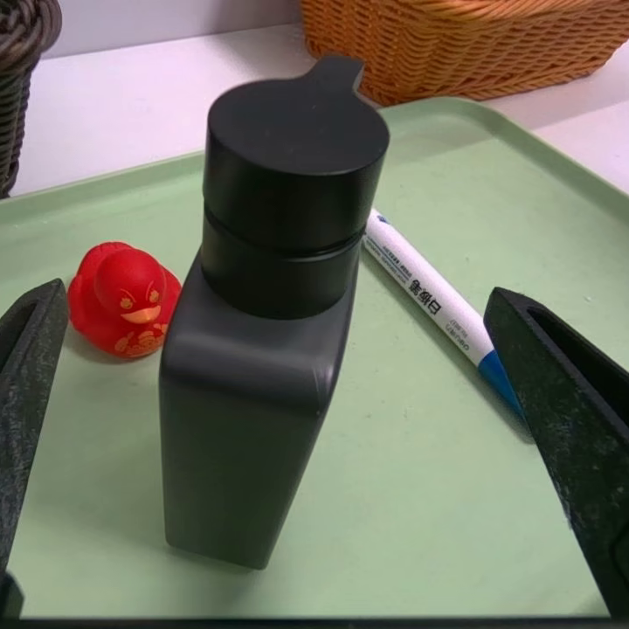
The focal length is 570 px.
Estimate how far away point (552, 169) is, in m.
0.35
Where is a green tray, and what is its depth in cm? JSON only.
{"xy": [428, 534], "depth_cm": 19.1}
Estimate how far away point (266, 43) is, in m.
0.45
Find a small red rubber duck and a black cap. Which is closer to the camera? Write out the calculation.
Small red rubber duck: pixel (121, 295), depth ~ 20.5 cm
Black cap: pixel (296, 147), depth ~ 8.9 cm
Compare the depths: 8.9 < 20.5
Answer: black cap
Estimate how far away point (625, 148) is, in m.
0.39
